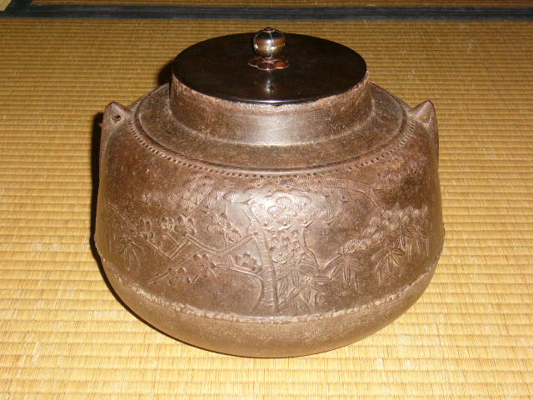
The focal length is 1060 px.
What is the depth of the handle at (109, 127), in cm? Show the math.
Opposite edges: (131, 111), (99, 172)
Real size ≈ 5.1 cm
Size in the image = √((131 − 99)² + (172 − 111)²) = 69 px
Depth = focal length × real size ÷ size in the image = 1060 × 5.1 ÷ 69 = 78.3 cm
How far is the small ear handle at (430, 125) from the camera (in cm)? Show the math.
Opposite edges: (412, 108), (439, 154)
Real size ≈ 3.9 cm
Size in the image = √((439 − 412)² + (154 − 108)²) = 53 px
Depth = focal length × real size ÷ size in the image = 1060 × 3.9 ÷ 53 = 78.0 cm
